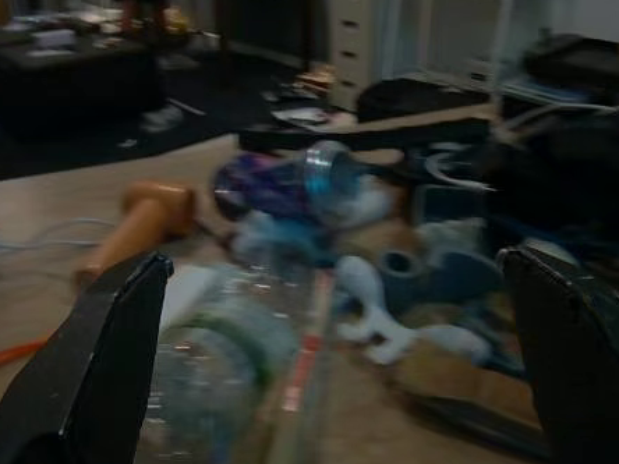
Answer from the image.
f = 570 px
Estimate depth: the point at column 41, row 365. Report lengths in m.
0.074m, roughly.
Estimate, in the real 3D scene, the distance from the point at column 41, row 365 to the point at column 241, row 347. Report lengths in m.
About 0.187m.
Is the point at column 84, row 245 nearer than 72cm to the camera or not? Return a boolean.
true
